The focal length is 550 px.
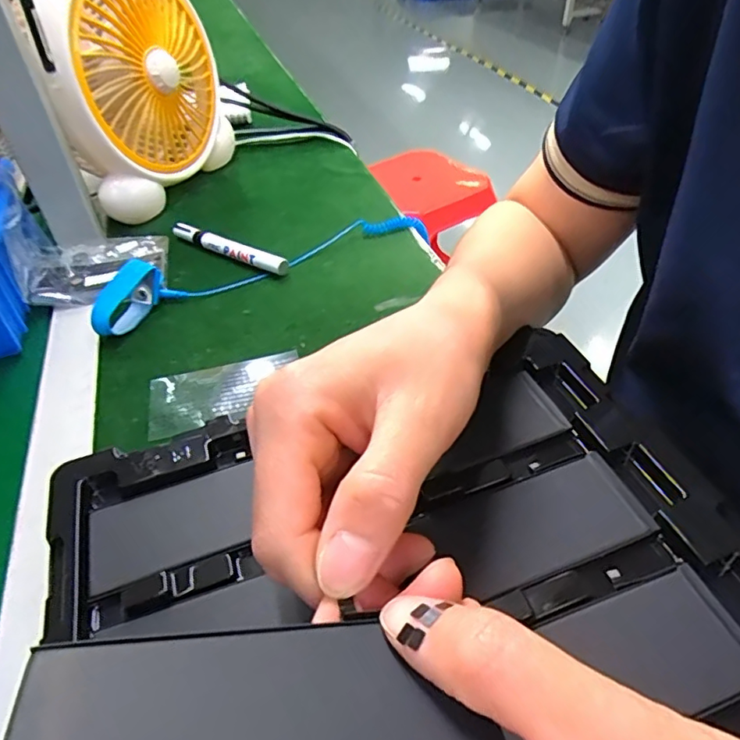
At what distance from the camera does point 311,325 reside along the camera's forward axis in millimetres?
439

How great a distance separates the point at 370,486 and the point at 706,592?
0.516 feet

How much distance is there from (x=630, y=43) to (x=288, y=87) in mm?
936

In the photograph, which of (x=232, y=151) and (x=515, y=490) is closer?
(x=515, y=490)

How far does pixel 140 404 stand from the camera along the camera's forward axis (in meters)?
0.384

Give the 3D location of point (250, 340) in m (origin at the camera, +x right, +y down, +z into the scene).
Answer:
(-0.094, -0.023, 0.431)

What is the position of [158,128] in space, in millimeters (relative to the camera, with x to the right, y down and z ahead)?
(-230, -263, 597)

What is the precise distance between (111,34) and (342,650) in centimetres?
58.4

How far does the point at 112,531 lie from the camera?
245 mm

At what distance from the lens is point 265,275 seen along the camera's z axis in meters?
0.494

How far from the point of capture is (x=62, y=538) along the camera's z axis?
0.243m

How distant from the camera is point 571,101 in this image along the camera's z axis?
1.015ft

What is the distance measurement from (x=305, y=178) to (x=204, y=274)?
213 millimetres

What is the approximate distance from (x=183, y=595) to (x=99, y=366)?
0.803 feet

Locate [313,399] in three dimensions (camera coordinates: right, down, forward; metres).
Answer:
(-0.017, 0.009, 0.163)

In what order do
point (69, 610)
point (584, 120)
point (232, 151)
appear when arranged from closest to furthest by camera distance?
point (69, 610) → point (584, 120) → point (232, 151)

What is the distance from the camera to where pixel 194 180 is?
627 millimetres

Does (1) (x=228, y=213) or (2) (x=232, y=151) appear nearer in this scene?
(1) (x=228, y=213)

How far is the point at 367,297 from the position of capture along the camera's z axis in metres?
0.464

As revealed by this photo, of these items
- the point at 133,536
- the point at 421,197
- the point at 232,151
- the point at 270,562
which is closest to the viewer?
the point at 270,562

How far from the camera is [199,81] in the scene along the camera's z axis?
0.611 m

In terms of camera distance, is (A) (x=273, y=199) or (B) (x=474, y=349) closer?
(B) (x=474, y=349)

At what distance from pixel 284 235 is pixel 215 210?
0.088 m
